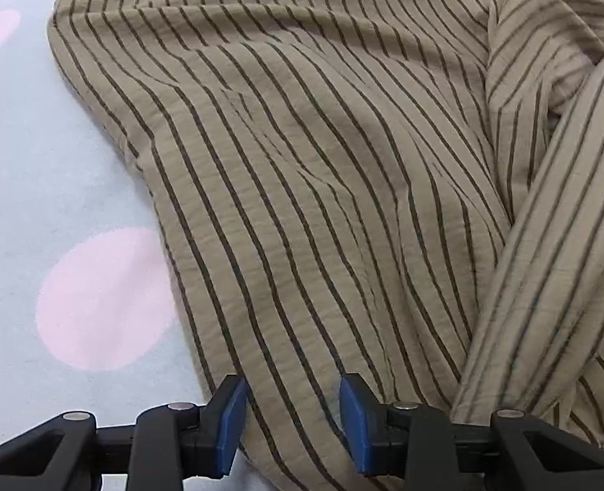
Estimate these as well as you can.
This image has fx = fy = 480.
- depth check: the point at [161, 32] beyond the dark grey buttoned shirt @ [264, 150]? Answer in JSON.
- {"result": null}
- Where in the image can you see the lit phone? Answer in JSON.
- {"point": null}
- Depth reading at the dotted sheet @ [24, 178]? [centimetres] Answer in JSON.
- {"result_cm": 23.1}
- which is deeper the shirt @ [345, 178] or the point at [256, 223]
Answer in JSON.
- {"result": "shirt @ [345, 178]"}
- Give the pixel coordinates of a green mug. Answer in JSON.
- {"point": null}
- What distance is the point at [200, 140] from the camera at? [centimetres] Answer in JSON.
- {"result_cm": 20.4}
